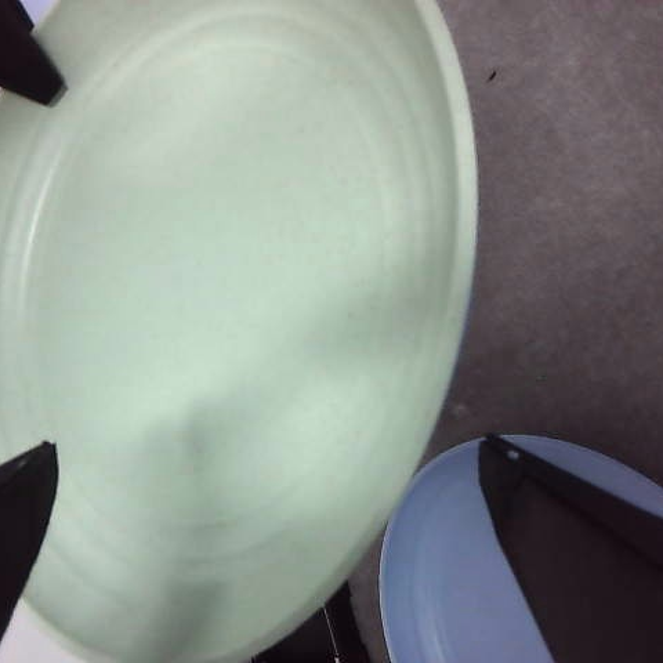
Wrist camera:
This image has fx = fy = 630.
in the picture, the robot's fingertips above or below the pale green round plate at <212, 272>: below
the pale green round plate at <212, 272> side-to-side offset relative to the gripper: left 0.018 m
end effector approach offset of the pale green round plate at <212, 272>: 0.073 m
